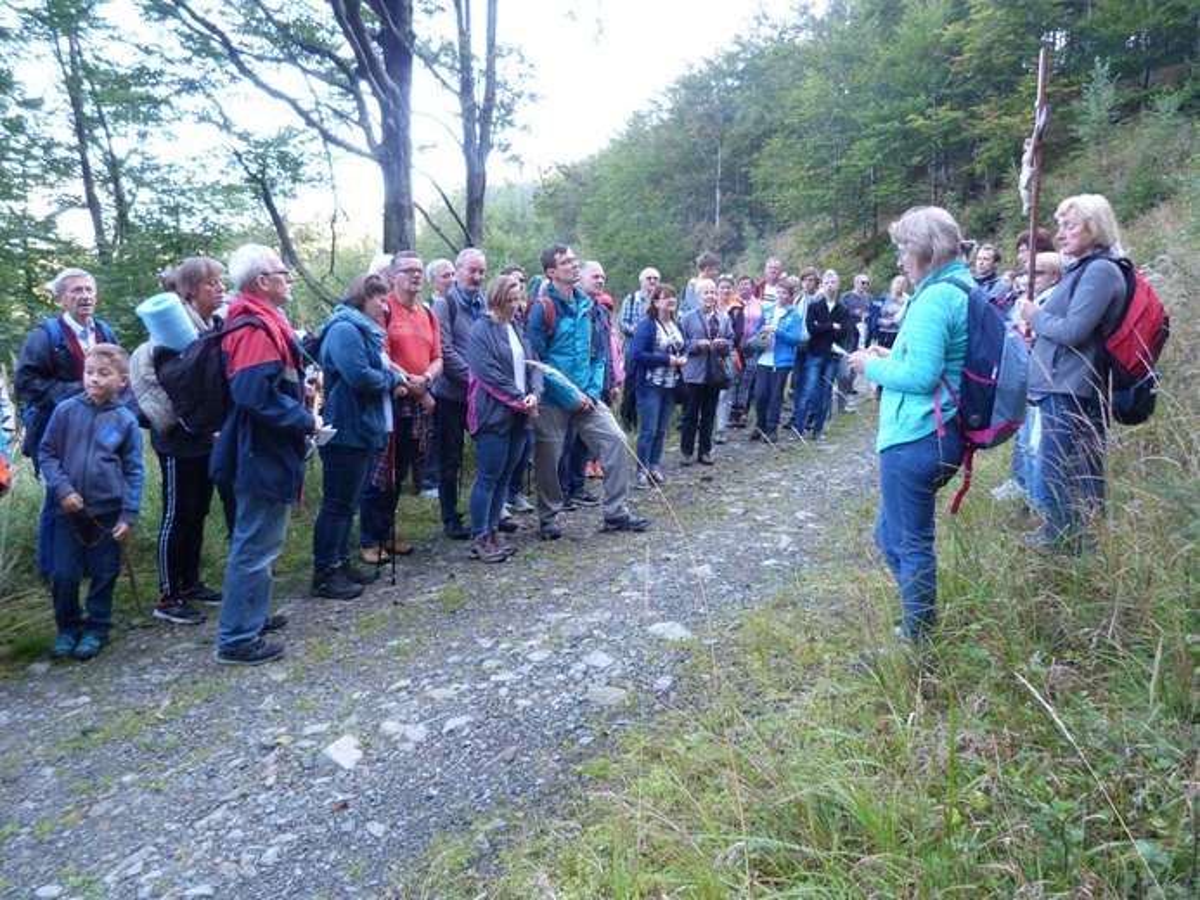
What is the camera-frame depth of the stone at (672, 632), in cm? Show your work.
Edge pixels: (647, 631), (689, 631)
Actual span across the view ≈ 24.2 cm
Span in the image = 689 - 647 = 42 px
Focal length ≈ 710 px
Depth = focal length · actual span / span in the image = 710 · 24.2 / 42 = 409.1 cm
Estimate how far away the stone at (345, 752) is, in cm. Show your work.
Edge pixels: (328, 744), (356, 766)
Actual span across the view ≈ 15.4 cm
Span in the image = √((356 - 328)² + (766 - 744)²) = 36 px
Depth = focal length · actual span / span in the image = 710 · 15.4 / 36 = 303.7 cm
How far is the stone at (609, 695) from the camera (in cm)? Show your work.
Edge pixels: (585, 692), (626, 699)
Actual span across the view ≈ 20.1 cm
Span in the image = √((626 - 585)² + (699 - 692)²) = 42 px
Depth = focal length · actual span / span in the image = 710 · 20.1 / 42 = 339.8 cm
